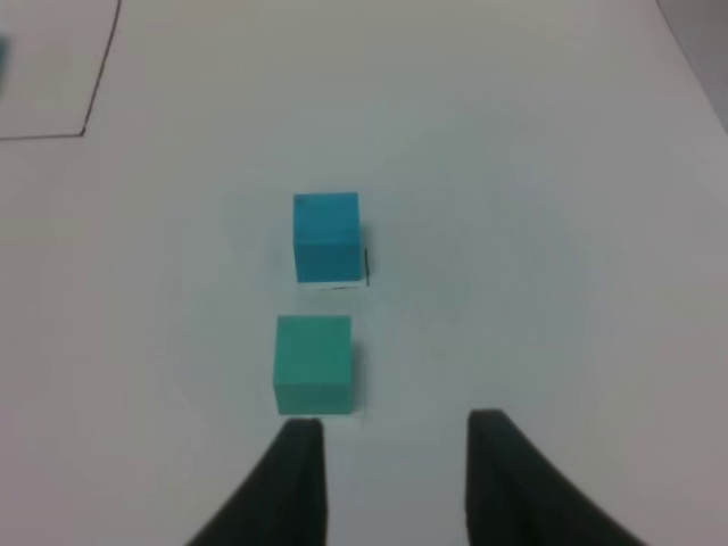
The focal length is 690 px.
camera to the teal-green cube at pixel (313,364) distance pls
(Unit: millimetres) 361 mm
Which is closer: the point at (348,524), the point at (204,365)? the point at (348,524)
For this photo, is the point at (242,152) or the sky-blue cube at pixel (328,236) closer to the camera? the sky-blue cube at pixel (328,236)
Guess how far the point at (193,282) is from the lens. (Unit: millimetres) 438 mm
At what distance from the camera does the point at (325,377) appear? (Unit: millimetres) 358 mm
